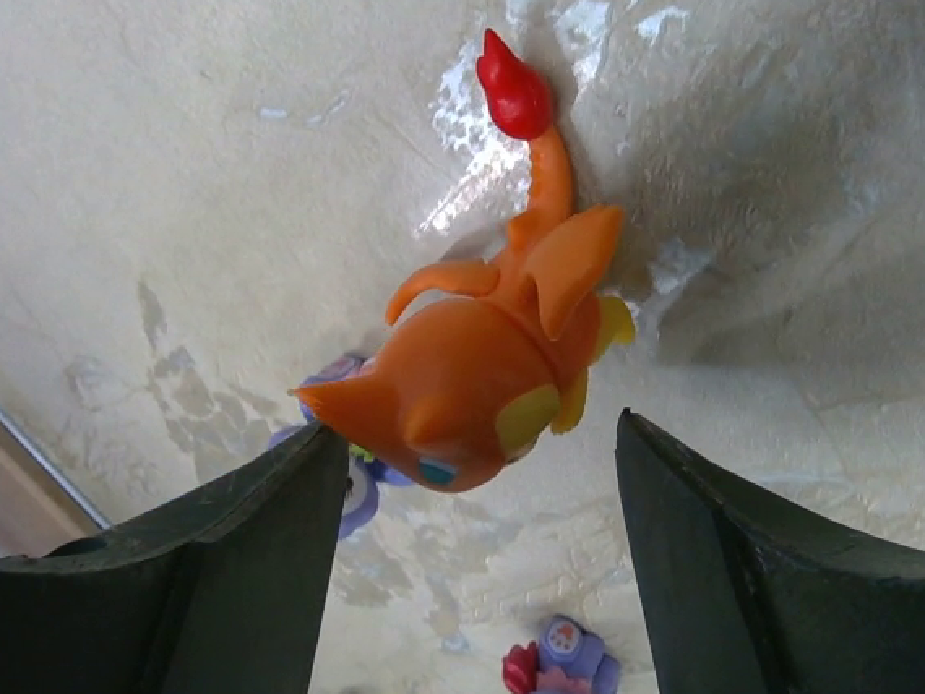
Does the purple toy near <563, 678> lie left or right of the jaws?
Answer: right
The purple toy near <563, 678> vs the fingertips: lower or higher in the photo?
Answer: Lower
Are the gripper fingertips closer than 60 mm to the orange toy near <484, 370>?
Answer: Yep
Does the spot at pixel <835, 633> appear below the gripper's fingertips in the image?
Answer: Yep
